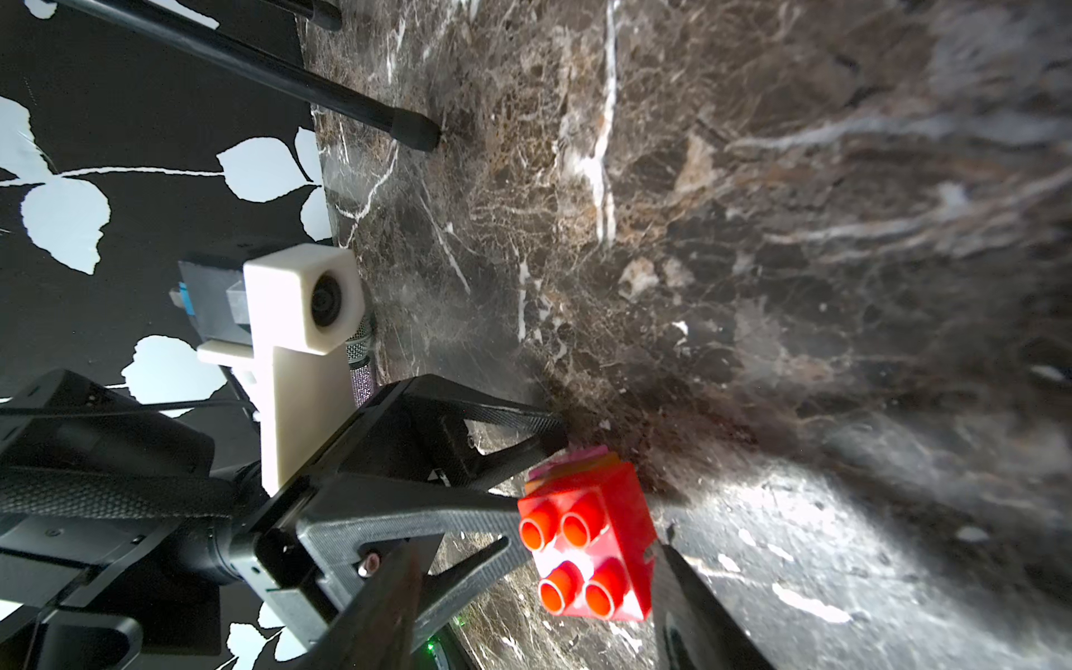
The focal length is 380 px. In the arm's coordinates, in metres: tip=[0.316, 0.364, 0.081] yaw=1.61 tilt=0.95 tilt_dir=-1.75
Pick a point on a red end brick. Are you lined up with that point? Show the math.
Red end brick: at (584, 551)
Going straight down, the gripper lands at: (584, 527)
Gap right in the image ≈ 0.000 m
Gap up in the image ≈ -0.008 m
Image right, in the arm's axes = (cos(yaw), sin(yaw)) = (cos(1.61), sin(1.61)) = (-0.039, 0.999)
Image up, in the arm's axes = (-sin(yaw), cos(yaw)) = (-0.999, -0.039)
Move = gap right * image right + gap up * image up = 0.000 * (-0.039, 0.999) + (-0.008) * (-0.999, -0.039) = (0.008, 0.000) m
New position = tip + move = (0.316, 0.364) + (0.008, 0.000) = (0.324, 0.364) m
Distance to move = sqrt(0.008^2 + 0.000^2) = 0.008 m
Lined up (within 0.02 m)? 0.008 < 0.02, so yes
